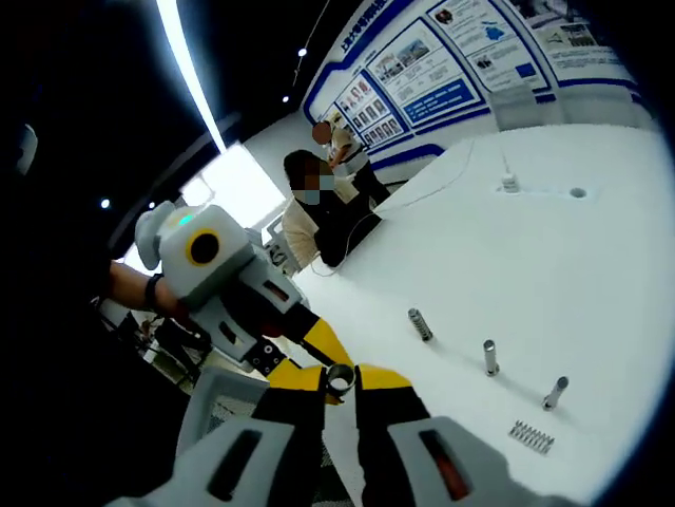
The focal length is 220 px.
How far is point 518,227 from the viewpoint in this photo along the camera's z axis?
29.6 centimetres

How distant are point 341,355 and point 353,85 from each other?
3.479 metres

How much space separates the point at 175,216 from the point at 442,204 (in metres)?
0.575

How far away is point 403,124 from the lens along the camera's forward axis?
2450 mm

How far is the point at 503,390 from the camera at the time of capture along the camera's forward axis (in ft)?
0.497

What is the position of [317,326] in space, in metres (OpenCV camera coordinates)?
(-0.016, 0.044, 0.145)

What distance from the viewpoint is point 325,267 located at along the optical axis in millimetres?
677

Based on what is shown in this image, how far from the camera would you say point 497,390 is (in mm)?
157

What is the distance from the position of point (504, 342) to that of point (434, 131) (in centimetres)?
274.4

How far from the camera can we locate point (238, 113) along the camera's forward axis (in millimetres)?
3034

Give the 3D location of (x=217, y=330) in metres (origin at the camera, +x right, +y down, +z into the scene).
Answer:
(-0.091, 0.050, 0.140)

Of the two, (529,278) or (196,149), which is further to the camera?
(196,149)

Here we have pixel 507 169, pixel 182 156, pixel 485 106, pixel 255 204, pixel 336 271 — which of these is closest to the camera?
pixel 507 169

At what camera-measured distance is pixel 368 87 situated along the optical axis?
2.306 m

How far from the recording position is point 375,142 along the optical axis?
315.9cm

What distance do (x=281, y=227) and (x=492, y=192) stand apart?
1.178 metres

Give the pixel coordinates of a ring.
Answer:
[338,374]

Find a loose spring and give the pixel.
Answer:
(529, 435)

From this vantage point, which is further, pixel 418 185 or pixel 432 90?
pixel 432 90
